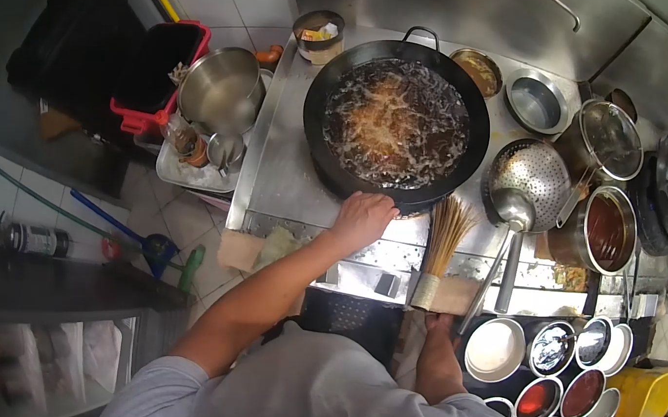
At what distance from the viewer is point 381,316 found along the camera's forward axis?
1388mm

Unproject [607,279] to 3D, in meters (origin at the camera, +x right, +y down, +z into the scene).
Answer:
(0.888, 0.261, 0.655)

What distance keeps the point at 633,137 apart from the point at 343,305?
4.531ft

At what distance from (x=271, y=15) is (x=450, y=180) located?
952 mm

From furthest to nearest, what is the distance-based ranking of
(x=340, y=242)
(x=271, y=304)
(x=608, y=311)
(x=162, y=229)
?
(x=162, y=229) → (x=608, y=311) → (x=340, y=242) → (x=271, y=304)

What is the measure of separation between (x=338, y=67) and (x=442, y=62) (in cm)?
28.1

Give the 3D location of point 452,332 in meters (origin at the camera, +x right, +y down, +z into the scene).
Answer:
(0.306, 0.336, 0.701)

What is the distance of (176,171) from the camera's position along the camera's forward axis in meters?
0.897

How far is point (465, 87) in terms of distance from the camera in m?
0.659

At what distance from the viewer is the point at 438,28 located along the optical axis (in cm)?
97.1

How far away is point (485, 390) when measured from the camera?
608mm

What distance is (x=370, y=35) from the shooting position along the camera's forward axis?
0.923 meters

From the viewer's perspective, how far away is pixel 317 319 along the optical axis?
1364 mm

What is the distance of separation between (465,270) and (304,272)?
488mm

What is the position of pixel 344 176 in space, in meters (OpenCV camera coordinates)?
(0.022, -0.071, 0.667)

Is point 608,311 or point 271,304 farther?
point 608,311

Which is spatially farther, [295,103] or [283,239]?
[295,103]

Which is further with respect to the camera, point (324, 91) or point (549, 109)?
point (549, 109)

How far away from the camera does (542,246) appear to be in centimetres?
71.8

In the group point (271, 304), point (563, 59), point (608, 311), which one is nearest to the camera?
point (271, 304)

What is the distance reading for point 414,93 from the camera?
70.6 centimetres

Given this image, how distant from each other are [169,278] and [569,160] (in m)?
1.797

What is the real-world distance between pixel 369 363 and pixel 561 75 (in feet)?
3.727
